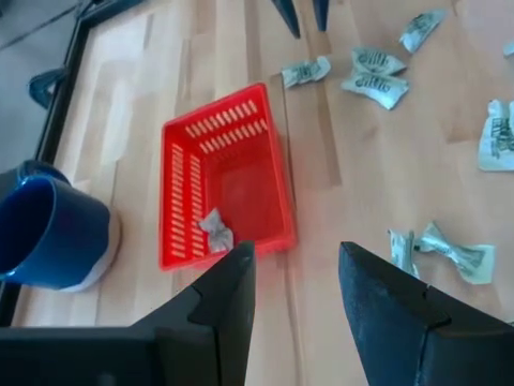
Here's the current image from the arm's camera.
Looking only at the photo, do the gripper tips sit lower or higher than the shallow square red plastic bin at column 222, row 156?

lower

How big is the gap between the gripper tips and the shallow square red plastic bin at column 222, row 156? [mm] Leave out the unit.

270

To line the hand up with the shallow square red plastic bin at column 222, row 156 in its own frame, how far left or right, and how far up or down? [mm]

left: 58, down: 30

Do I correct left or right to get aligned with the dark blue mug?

left

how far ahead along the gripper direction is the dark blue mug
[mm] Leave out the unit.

177

